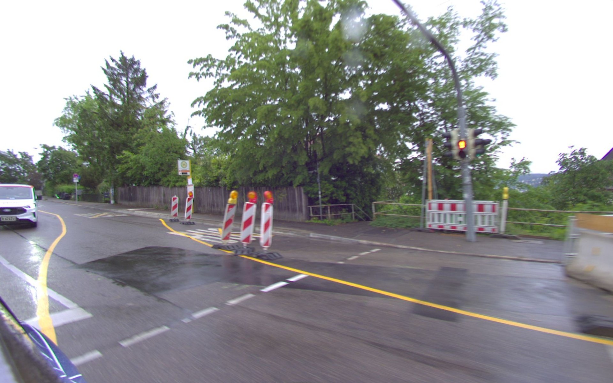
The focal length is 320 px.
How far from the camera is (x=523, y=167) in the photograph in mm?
17143

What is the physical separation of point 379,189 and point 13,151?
86.6 metres

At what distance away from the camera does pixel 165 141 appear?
23.1 metres

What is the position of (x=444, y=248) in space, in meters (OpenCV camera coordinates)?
(3.99, 1.57, 8.88)

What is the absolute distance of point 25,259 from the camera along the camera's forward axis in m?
7.96

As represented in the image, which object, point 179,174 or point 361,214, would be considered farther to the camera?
point 179,174

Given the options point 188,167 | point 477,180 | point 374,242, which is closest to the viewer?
point 374,242

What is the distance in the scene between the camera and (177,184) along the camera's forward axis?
21983 mm

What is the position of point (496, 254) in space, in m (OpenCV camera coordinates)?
(4.93, 1.58, 8.07)

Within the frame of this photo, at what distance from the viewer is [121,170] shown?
26195 millimetres

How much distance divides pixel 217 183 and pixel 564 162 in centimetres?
3148

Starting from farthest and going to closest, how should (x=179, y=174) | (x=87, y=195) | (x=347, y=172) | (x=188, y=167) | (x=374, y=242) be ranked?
(x=87, y=195), (x=179, y=174), (x=188, y=167), (x=347, y=172), (x=374, y=242)

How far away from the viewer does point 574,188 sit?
2901 cm

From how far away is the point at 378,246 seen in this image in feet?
30.5

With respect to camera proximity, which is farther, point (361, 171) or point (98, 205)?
point (98, 205)

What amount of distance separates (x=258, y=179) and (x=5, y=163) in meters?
88.9

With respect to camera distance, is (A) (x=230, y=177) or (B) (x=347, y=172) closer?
(B) (x=347, y=172)

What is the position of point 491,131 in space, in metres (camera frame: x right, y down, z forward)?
(6.66, -2.02, 11.16)

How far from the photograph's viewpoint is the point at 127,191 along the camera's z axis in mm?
28998

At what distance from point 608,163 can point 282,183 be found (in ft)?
100

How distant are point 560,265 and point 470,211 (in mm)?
2534

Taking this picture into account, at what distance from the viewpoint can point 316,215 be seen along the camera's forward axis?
15.2 meters

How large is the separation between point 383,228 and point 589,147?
1129 inches
